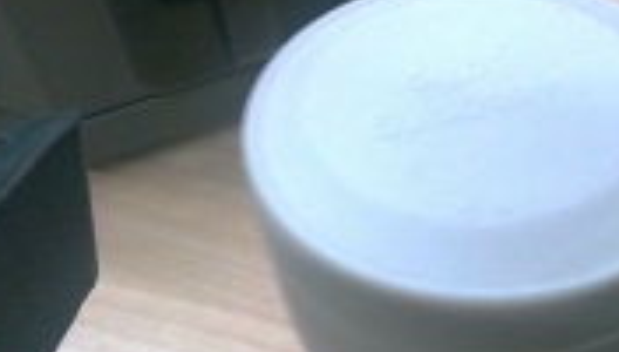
For the spot at 82,272 and the spot at 121,311, whose distance to the camera is larger?
[a] the spot at 82,272 [b] the spot at 121,311
[b]
Tell me the distance from the camera to the spot at 216,132.
[a] 0.60 m [b] 0.43 m [c] 0.30 m [d] 0.21 m
[c]
Tell me how far into the scene the spot at 5,1 sits, measured from the camera.
[a] 0.15 m [b] 0.22 m
[b]
For this image, determine the depth of the spot at 233,174.
[a] 0.41 m [b] 0.28 m
[b]
Can you tell how far the spot at 8,181 is from the camera?
[a] 0.04 m [b] 0.16 m [c] 0.08 m [d] 0.32 m
[c]
